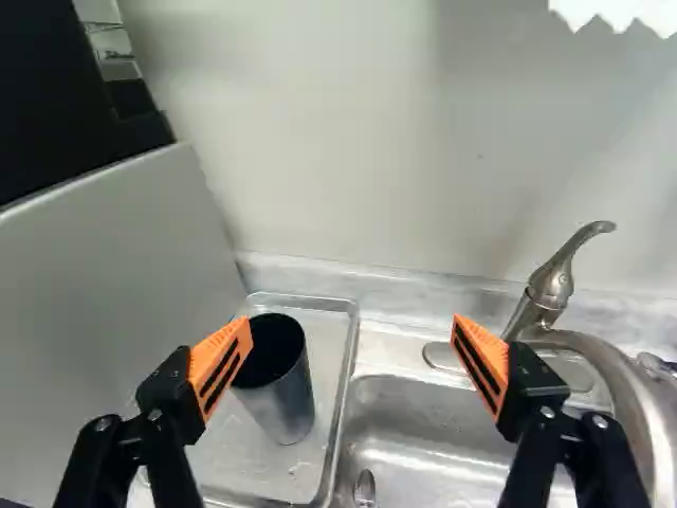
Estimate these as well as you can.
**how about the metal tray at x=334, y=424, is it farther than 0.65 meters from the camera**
no

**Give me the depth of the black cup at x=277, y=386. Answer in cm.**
The black cup at x=277, y=386 sits about 23.7 centimeters away.

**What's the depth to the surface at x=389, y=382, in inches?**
Roughly 16.8 inches.

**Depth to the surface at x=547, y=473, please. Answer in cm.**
The surface at x=547, y=473 sits about 8.3 centimeters away.

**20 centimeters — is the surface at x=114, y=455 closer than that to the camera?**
yes

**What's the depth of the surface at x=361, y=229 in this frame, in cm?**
I'd estimate 44.7 centimeters.

